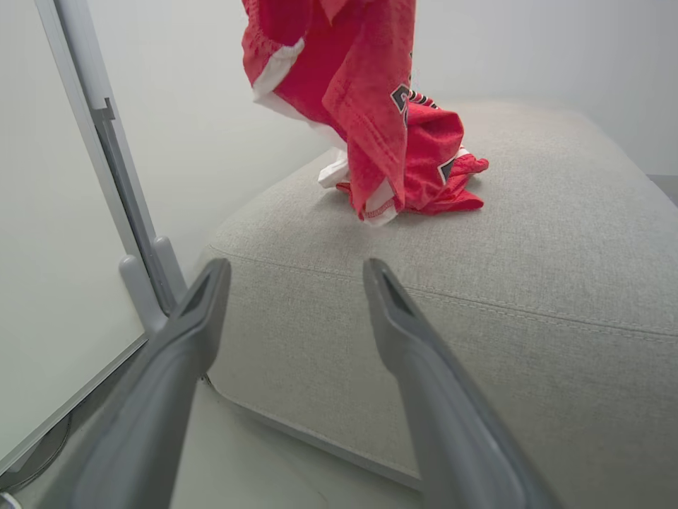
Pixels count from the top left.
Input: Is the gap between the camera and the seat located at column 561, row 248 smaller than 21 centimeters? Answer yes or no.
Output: no
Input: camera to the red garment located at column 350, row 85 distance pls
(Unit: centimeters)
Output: around 24.0 centimeters
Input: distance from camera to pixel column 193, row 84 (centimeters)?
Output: around 66.7 centimeters
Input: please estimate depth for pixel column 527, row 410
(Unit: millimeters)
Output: around 279 millimeters
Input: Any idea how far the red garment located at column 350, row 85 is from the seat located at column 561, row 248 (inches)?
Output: around 8.8 inches
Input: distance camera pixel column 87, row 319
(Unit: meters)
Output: around 0.531 meters
